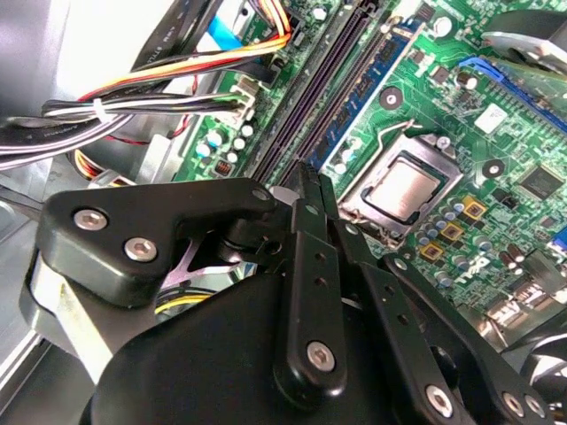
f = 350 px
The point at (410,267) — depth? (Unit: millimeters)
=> 126 millimeters
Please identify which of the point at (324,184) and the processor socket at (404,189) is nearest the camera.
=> the point at (324,184)
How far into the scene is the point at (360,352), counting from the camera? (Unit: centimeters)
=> 8.0 centimeters
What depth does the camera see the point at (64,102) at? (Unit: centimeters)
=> 13.6 centimeters
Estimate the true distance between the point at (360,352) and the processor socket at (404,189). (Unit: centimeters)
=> 14.0 centimeters
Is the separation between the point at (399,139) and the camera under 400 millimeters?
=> yes
